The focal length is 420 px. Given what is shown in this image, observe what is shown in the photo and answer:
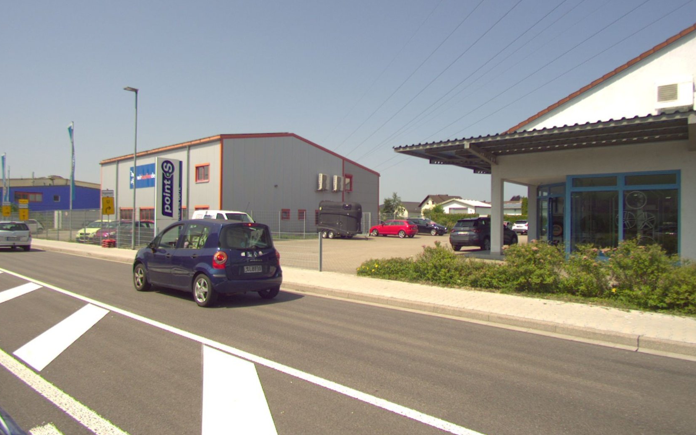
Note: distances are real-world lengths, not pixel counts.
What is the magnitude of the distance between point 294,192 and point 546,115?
2455 centimetres

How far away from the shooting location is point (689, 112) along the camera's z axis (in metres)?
9.66

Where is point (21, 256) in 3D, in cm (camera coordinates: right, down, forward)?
(-1439, 167, 1787)

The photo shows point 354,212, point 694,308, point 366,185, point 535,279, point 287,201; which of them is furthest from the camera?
point 366,185

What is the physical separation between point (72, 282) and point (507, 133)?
12180mm

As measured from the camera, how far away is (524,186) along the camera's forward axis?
57.8 feet

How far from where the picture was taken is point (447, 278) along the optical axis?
9549mm

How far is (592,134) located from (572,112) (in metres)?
2.16

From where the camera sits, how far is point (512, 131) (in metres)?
14.4

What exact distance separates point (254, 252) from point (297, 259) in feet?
2.51

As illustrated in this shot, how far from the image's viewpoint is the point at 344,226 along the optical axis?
1223 inches

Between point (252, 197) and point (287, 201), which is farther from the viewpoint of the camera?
point (287, 201)

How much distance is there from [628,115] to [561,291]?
701cm

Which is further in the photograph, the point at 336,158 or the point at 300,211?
the point at 336,158

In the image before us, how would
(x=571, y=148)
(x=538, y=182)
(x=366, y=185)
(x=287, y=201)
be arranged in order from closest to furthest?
1. (x=571, y=148)
2. (x=538, y=182)
3. (x=287, y=201)
4. (x=366, y=185)

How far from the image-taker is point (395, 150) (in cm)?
1448

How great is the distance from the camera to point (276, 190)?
112 feet

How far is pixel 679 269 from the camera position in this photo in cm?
736

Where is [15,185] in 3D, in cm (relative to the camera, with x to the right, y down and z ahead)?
(-6199, -578, 7527)

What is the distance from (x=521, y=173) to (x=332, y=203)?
1942 centimetres

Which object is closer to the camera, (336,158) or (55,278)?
(55,278)

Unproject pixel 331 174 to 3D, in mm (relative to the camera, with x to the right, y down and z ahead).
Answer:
(-1570, -4006, 39460)

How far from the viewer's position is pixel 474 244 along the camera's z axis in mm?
18815
